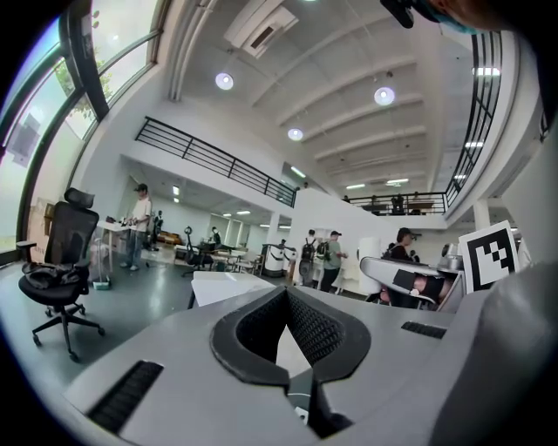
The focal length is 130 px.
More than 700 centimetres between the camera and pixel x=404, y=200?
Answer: No.
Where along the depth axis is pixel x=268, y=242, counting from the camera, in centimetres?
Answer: Approximately 486.9 centimetres.
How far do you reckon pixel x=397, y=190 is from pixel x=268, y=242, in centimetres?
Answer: Approximately 776.4 centimetres.
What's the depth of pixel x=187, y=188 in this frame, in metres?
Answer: Approximately 4.130 metres.
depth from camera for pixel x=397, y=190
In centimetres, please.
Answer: Approximately 618.6 centimetres.
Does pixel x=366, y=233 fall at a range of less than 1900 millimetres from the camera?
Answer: No.
